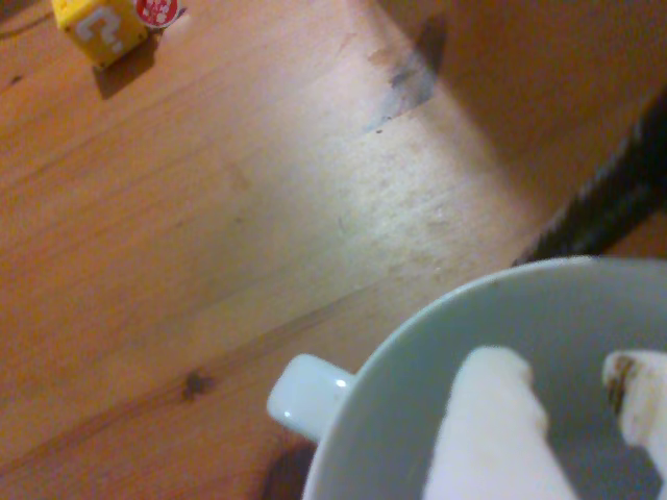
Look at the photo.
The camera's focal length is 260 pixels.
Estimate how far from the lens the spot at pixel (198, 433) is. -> About 0.123m
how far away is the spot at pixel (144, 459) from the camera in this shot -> About 0.124m
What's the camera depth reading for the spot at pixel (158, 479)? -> About 0.122m
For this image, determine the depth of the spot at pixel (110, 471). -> About 0.125m
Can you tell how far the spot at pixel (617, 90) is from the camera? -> About 0.118m
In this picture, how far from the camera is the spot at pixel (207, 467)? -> About 0.120m
